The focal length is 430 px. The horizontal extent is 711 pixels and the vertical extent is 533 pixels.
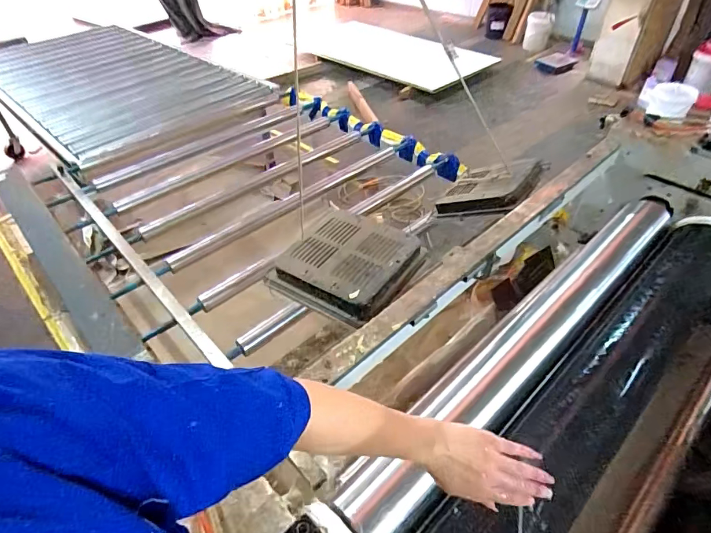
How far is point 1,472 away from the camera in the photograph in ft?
0.59

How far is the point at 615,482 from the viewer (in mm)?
1276

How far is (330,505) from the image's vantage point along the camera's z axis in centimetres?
79.1

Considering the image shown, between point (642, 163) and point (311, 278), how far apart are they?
1191 millimetres

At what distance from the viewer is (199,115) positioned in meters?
2.60

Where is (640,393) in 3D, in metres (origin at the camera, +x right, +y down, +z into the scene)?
(0.624, 0.280, 0.952)

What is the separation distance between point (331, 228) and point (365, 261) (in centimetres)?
17.1

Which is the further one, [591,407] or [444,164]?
[444,164]

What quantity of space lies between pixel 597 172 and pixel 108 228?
5.762 feet

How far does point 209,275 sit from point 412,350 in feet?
3.81

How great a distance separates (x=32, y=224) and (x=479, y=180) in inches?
74.04

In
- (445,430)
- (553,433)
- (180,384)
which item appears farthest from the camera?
(553,433)

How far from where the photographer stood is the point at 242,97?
8.756ft

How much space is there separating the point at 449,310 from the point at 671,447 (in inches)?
51.37

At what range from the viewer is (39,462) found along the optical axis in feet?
0.64

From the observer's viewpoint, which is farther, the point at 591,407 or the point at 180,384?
the point at 591,407

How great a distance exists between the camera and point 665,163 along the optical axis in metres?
1.37

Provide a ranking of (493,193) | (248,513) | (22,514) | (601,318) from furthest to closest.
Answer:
(493,193) > (601,318) > (248,513) > (22,514)

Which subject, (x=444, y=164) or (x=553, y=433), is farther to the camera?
(x=444, y=164)

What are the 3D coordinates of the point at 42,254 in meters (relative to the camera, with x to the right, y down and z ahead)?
(-1.417, -0.054, 1.914)

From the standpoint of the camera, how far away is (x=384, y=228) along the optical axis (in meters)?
1.06

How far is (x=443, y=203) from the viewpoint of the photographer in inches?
53.98

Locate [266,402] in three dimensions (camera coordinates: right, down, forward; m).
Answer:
(-0.071, 0.109, 0.343)
